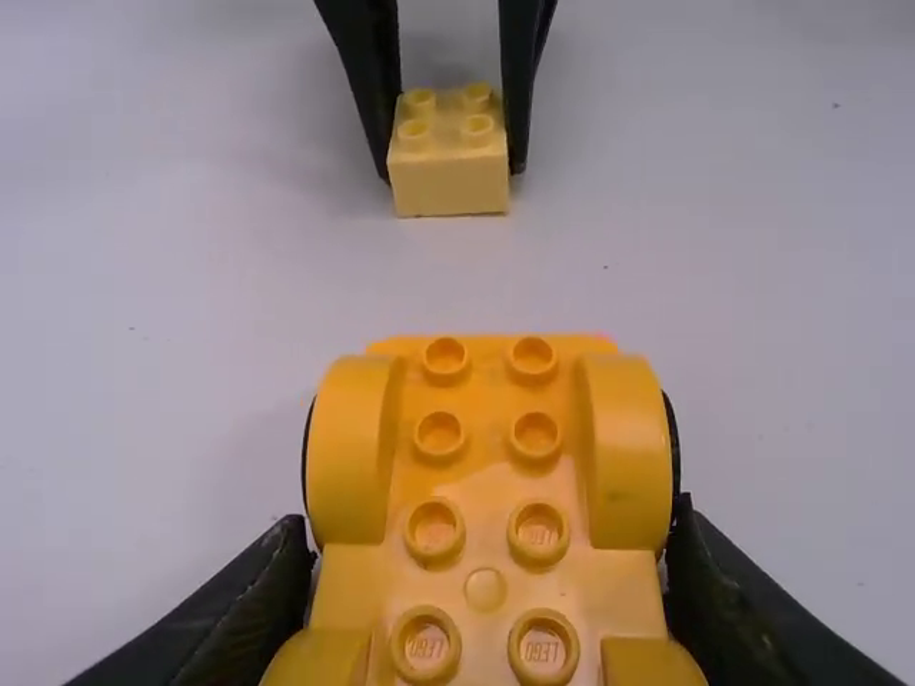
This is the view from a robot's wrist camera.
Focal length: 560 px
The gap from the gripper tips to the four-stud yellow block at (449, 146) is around 10.4 cm.
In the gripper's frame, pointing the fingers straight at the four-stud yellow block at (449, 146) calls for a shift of 0.6 cm to the left and 5.6 cm up.
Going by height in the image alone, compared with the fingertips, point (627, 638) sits lower.
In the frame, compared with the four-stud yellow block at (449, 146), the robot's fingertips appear lower.
